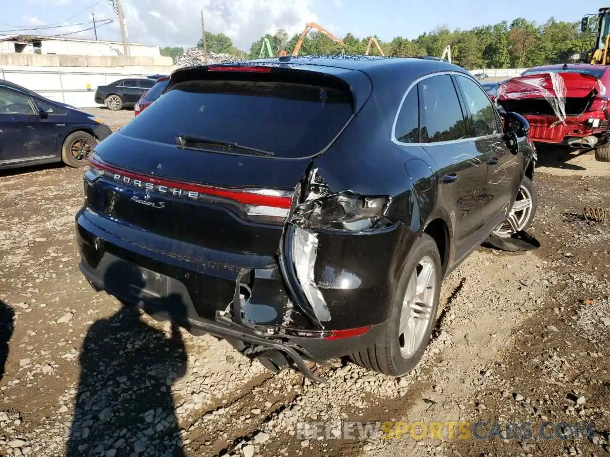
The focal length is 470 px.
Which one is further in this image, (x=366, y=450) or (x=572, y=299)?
(x=572, y=299)

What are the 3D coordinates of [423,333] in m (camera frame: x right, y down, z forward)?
(0.75, 0.66, 2.95)

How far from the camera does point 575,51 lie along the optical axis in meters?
51.7

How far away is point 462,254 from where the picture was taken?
3.45 meters

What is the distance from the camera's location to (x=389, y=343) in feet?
8.11

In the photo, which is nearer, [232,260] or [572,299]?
[232,260]

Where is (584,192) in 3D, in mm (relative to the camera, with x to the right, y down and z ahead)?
(4277, -558, 7195)

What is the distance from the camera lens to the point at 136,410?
2510 millimetres

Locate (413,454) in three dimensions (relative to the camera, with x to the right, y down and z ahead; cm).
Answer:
(53, 111, 230)

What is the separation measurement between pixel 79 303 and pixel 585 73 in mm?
9004

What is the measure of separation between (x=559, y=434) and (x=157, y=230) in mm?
2307

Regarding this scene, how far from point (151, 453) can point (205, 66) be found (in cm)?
217

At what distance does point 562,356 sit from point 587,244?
240cm

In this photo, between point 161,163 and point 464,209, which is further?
point 464,209

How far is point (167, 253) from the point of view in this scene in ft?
7.69

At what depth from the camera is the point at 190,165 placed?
7.64ft

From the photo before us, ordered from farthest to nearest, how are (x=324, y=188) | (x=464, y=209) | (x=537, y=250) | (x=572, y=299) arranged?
(x=537, y=250), (x=572, y=299), (x=464, y=209), (x=324, y=188)

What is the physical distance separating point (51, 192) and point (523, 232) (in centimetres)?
641

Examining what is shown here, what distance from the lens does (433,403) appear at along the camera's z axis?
104 inches

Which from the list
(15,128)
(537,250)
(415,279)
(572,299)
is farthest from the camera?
(15,128)

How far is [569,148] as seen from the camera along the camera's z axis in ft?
32.6

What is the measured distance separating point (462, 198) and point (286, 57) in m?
1.54

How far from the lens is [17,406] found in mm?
2549
